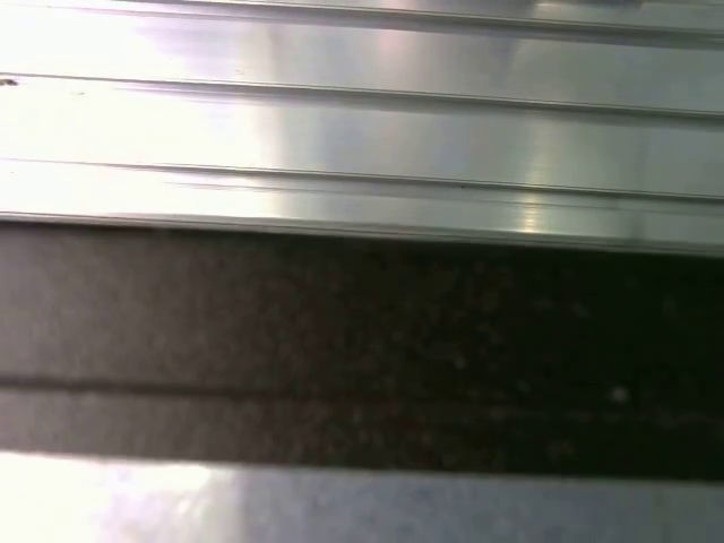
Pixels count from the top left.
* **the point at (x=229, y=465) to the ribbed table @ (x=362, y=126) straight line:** 15.7 centimeters
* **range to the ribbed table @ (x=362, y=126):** 20.9 centimeters
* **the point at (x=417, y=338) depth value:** 18.3 centimeters
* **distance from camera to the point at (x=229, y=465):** 17.1 centimeters
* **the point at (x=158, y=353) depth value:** 17.4 centimeters
